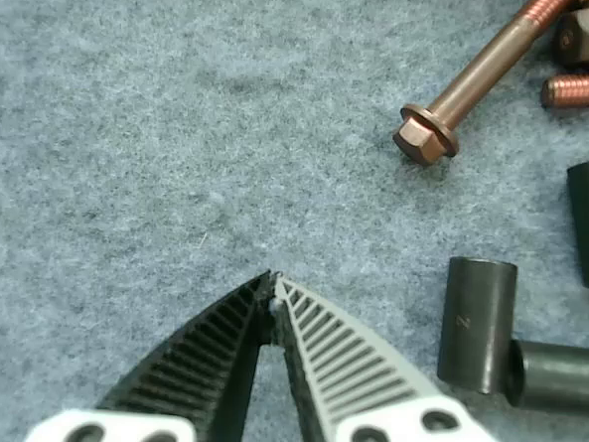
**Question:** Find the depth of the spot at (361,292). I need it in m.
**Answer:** 0.137 m

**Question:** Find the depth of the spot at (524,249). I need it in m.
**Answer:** 0.132 m

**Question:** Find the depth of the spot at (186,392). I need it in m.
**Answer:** 0.084 m

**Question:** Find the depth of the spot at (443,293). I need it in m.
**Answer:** 0.134 m

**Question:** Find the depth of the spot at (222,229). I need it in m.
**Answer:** 0.145 m

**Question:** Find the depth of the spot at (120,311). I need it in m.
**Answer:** 0.146 m

